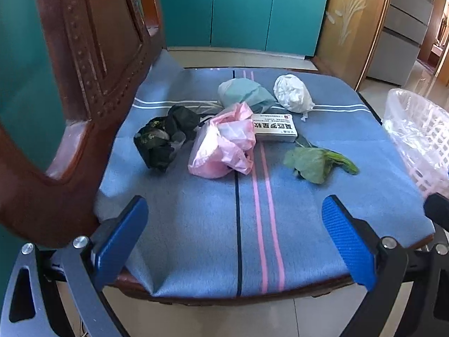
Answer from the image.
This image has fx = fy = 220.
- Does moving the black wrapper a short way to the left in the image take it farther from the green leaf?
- yes
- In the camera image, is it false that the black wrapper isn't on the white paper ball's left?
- yes
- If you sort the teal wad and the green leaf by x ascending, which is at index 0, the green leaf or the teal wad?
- the teal wad
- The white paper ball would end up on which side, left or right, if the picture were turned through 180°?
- left
